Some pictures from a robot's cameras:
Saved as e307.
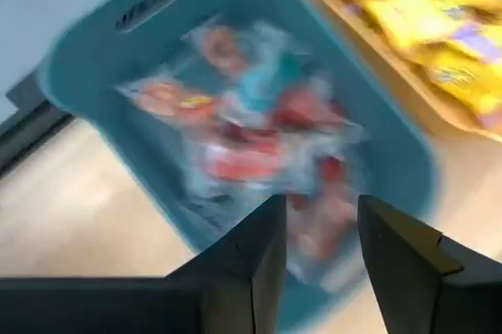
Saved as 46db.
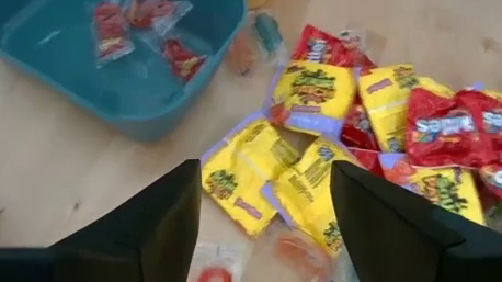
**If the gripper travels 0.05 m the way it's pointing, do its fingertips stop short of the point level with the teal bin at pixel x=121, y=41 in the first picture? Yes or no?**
yes

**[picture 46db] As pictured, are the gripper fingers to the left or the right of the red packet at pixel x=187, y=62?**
right

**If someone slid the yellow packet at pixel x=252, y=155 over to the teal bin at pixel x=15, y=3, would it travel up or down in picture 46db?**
up

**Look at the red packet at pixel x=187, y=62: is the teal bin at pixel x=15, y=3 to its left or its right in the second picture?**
left

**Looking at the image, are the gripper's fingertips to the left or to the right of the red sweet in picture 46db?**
left

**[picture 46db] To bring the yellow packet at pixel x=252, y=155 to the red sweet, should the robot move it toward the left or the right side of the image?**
right

